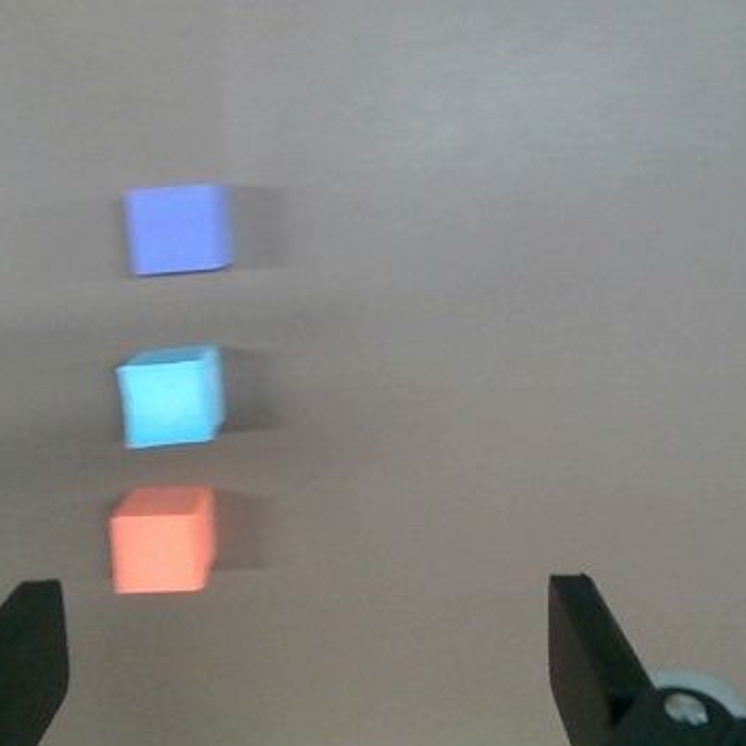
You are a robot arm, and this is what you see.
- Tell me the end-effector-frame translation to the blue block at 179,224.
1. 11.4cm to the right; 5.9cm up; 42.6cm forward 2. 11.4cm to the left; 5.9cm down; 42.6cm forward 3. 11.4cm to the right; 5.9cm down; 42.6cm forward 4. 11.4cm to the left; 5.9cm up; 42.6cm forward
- 4
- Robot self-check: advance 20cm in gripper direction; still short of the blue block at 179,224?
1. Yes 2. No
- 1
